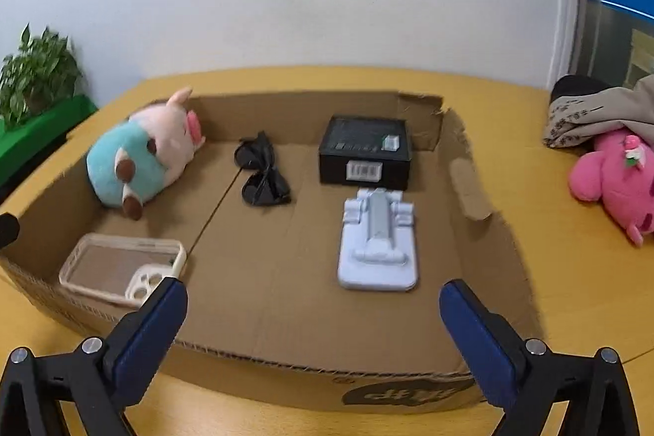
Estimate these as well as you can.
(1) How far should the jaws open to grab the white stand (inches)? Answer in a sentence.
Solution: The width of the white stand is 2.7 inches.
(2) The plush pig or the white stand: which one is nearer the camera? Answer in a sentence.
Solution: Comparing how far the plush pig and the white stand are from the camera, the nearer is the white stand.
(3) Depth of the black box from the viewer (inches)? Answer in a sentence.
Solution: Measured from the camera, the black box is 12.5 inches away.
